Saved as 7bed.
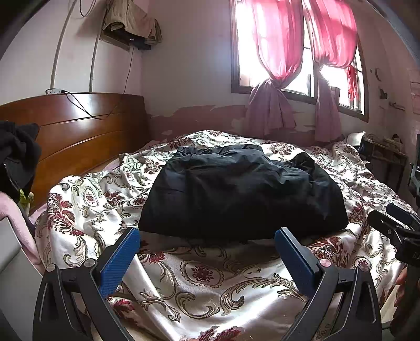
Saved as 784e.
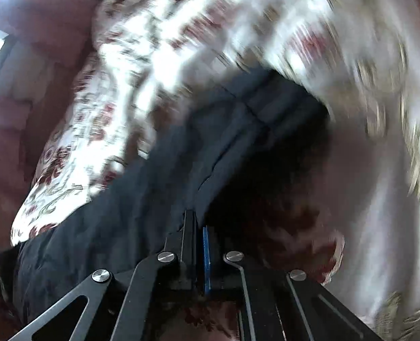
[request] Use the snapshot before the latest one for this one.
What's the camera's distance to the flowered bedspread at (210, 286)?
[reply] 241 millimetres from the camera.
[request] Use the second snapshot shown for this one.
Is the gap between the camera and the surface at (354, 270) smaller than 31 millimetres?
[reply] No
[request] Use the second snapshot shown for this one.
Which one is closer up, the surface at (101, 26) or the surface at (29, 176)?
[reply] The surface at (101, 26).
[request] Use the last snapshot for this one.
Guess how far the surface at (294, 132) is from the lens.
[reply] The depth is 106 millimetres.
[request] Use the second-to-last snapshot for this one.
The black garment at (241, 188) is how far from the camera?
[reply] About 323 millimetres from the camera.
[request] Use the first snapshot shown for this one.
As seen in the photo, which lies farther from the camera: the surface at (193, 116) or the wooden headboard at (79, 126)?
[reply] The surface at (193, 116) is farther.
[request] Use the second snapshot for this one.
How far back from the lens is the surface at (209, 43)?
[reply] The depth is 188 millimetres.
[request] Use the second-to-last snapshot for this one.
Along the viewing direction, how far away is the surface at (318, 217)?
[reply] 299 millimetres from the camera.
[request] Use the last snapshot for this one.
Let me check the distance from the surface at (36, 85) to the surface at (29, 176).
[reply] Looks like 421 millimetres.
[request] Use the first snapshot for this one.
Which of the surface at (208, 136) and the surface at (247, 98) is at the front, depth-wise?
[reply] Going with the surface at (208, 136).
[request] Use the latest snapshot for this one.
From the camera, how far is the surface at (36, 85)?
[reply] 635 millimetres, roughly.
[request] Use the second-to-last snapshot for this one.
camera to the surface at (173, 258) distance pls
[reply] It's roughly 272 millimetres from the lens.
